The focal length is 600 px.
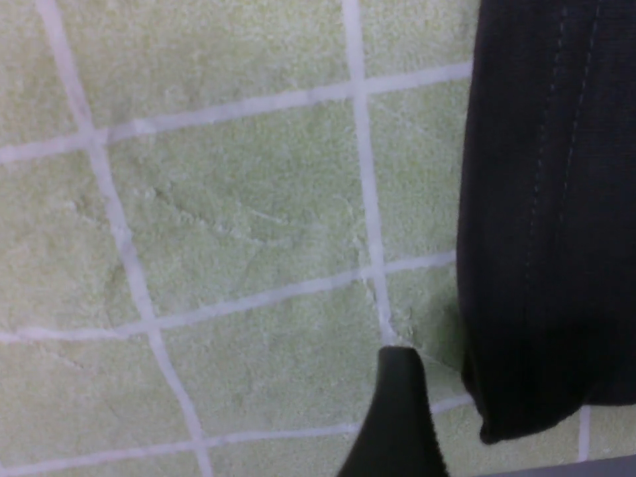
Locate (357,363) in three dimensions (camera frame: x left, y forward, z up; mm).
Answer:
(-9, 141, -30)

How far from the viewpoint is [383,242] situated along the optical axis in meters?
0.126

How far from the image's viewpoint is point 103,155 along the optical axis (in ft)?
0.365

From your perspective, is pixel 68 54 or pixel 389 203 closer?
pixel 68 54

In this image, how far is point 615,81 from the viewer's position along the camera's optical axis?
11.0 cm

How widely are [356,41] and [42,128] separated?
5.8 cm

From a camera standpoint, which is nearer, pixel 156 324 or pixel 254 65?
pixel 254 65

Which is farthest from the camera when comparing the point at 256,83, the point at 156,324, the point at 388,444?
the point at 156,324

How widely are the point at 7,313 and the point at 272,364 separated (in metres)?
0.057

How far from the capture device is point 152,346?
0.133m

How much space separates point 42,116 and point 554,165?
0.096 m

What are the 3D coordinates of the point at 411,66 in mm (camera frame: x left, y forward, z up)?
(-17, 109, 31)

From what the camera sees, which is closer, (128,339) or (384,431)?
(384,431)

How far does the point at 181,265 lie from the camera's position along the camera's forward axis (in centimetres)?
12.4

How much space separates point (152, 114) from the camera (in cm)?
10.9

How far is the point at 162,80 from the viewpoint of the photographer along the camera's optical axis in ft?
0.347

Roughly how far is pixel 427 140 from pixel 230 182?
0.039 meters

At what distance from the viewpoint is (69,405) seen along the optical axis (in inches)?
5.48

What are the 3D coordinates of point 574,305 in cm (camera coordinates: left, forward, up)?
(-5.8, 13.5, -1.5)

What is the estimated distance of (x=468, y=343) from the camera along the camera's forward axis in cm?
14.0

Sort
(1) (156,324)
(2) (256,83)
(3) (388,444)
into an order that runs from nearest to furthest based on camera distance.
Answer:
(3) (388,444), (2) (256,83), (1) (156,324)

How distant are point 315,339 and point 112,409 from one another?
51 millimetres
